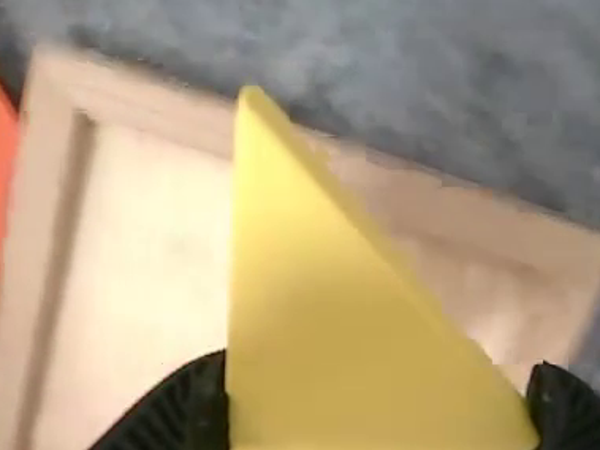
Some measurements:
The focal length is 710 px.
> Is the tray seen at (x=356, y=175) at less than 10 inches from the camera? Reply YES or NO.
YES.
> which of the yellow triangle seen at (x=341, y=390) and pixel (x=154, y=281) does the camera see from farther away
pixel (x=154, y=281)
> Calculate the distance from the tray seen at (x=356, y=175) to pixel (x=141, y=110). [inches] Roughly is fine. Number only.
2
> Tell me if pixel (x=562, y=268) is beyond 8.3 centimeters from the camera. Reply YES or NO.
YES.
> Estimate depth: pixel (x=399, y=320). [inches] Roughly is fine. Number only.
4
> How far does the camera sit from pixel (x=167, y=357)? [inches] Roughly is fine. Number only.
7
